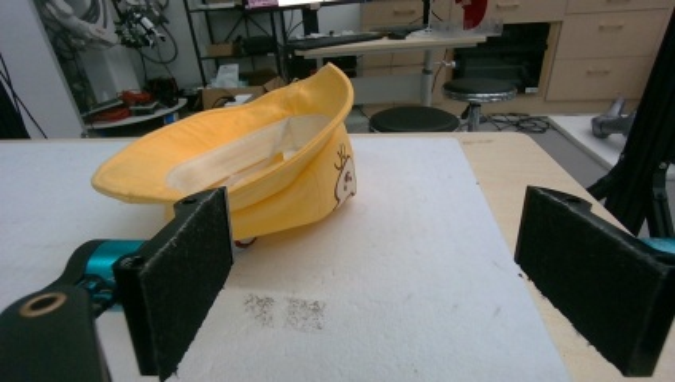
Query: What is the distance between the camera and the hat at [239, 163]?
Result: approximately 0.346 meters
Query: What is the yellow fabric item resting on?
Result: It is resting on a white surface on top of a table.
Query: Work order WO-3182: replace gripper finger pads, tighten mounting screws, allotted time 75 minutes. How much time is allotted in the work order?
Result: 75 minutes
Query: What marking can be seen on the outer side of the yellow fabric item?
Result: It has a cartoon-like drawing in dark lines.
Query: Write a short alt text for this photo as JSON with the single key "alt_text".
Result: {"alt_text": "A yellow fabric hat between two black gripper fingers, with a cluttered workspace behind it."}
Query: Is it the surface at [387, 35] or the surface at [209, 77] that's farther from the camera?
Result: the surface at [209, 77]
